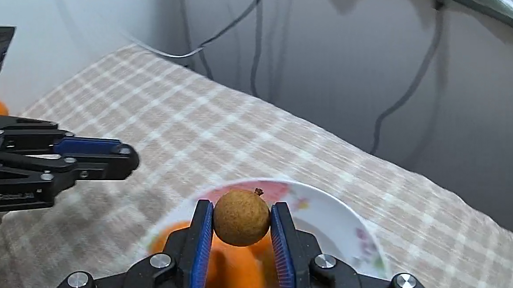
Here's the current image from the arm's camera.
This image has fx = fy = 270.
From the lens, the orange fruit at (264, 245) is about 7.3 inches away.
